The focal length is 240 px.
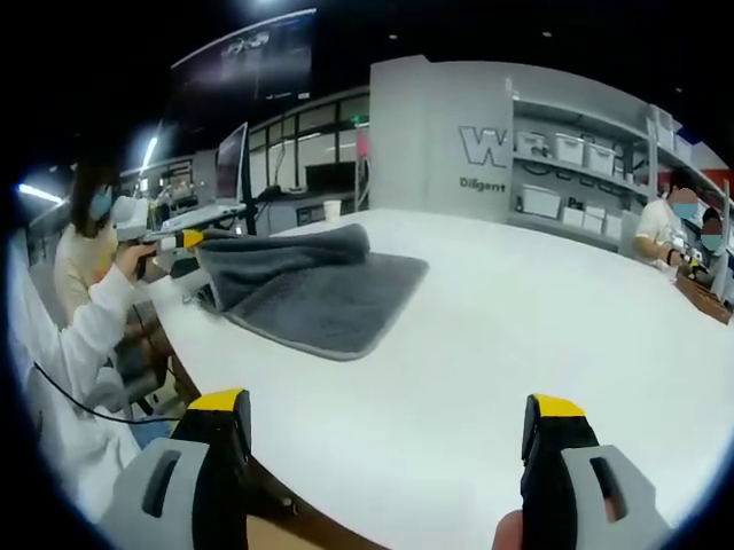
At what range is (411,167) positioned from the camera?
2.617 meters

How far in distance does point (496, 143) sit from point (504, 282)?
2.550 meters

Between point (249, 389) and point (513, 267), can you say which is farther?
point (513, 267)

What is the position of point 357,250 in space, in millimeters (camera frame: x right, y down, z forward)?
(-50, -75, 508)

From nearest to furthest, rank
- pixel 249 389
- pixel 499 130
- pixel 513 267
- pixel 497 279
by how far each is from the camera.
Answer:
pixel 249 389
pixel 497 279
pixel 513 267
pixel 499 130

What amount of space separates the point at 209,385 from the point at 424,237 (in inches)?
26.11

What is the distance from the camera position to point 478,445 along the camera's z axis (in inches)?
5.94

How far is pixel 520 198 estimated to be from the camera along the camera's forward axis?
6.612 ft

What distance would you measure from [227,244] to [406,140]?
8.983ft

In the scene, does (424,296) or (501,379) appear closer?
(501,379)

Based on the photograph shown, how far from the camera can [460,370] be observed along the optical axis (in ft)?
0.760

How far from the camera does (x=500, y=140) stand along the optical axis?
2.098 m

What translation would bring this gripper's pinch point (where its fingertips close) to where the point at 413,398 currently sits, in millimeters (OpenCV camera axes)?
(18, 47, 75)

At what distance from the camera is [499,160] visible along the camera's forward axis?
2.207 meters

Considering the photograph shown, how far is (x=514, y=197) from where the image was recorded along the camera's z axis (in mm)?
2233

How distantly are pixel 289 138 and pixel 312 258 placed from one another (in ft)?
14.995

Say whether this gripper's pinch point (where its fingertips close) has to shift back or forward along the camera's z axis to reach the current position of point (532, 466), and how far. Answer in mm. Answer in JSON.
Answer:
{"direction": "back", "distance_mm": 65}

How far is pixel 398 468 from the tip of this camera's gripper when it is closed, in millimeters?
78

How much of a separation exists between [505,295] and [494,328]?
4.59 inches

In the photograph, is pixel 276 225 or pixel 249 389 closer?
pixel 249 389

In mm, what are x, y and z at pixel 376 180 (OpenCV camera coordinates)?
(-50, -1322, 2844)

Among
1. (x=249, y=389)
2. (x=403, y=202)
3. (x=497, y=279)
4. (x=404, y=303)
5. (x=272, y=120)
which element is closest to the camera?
(x=249, y=389)

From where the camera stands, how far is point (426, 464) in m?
0.140

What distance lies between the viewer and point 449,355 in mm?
254

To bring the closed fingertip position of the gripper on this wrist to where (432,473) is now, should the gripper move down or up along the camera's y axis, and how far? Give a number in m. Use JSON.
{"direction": "down", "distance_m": 0.080}

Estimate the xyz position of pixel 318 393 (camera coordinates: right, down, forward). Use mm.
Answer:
(-58, 101, 205)

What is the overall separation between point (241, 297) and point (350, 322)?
0.661 feet
